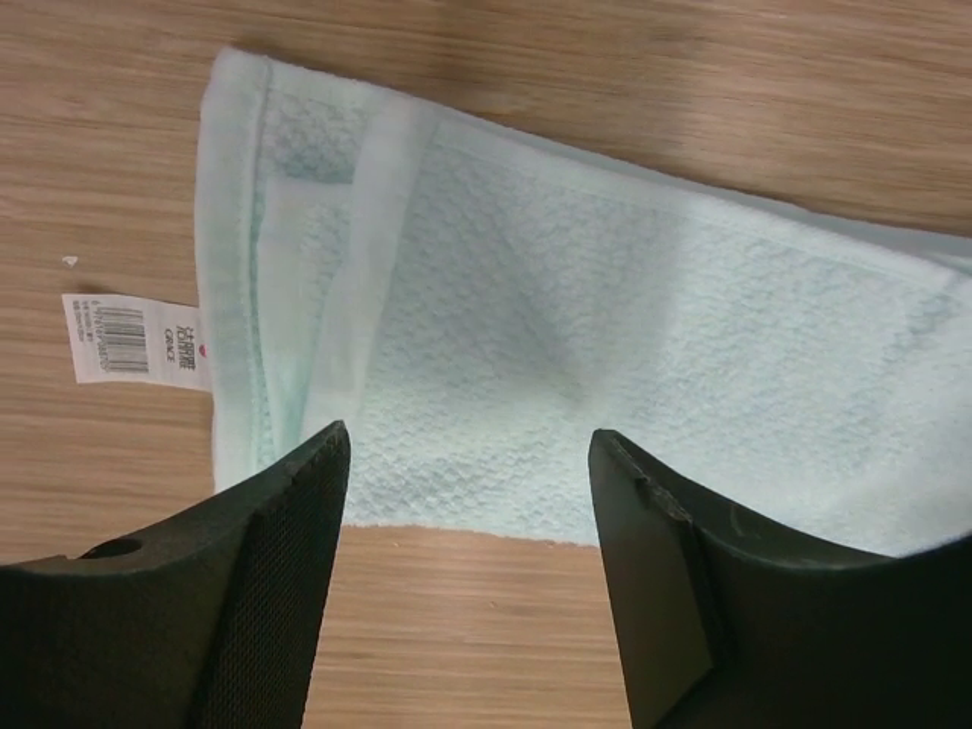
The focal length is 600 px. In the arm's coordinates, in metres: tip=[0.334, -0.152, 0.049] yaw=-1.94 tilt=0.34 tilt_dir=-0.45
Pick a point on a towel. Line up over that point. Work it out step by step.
Towel: at (477, 292)
Going straight down, the gripper lands at: (472, 384)
Gap right in the picture: about 0.001 m
Gap up in the picture: about 0.027 m
Picture right, in the arm's axes = (cos(yaw), sin(yaw)) = (cos(-1.94), sin(-1.94)) = (-0.361, -0.933)
Picture up, in the arm's axes = (-sin(yaw), cos(yaw)) = (0.933, -0.361)
Move = gap right * picture right + gap up * picture up = 0.001 * (-0.361, -0.933) + 0.027 * (0.933, -0.361) = (0.025, -0.011) m
Target = tip + move = (0.334, -0.152) + (0.025, -0.011) = (0.359, -0.163) m
Distance to move = sqrt(0.025^2 + (-0.011)^2) = 0.027 m
Lined up to begin with (within 0.02 m)? 0.027 >= 0.02, so no
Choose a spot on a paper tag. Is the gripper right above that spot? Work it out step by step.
Paper tag: at (126, 337)
Going straight down, the gripper lands at: (472, 384)
Gap right in the picture: about -0.101 m
Gap up in the picture: about 0.010 m
Picture right, in the arm's axes = (cos(yaw), sin(yaw)) = (cos(-1.94), sin(-1.94)) = (-0.361, -0.933)
Picture up, in the arm's axes = (-sin(yaw), cos(yaw)) = (0.933, -0.361)
Move = gap right * picture right + gap up * picture up = -0.101 * (-0.361, -0.933) + 0.010 * (0.933, -0.361) = (0.046, 0.091) m
Target = tip + move = (0.334, -0.152) + (0.046, 0.091) = (0.380, -0.061) m
Distance to move = sqrt(0.046^2 + 0.091^2) = 0.102 m
Lined up (within 0.02 m)? 0.102 >= 0.02, so no
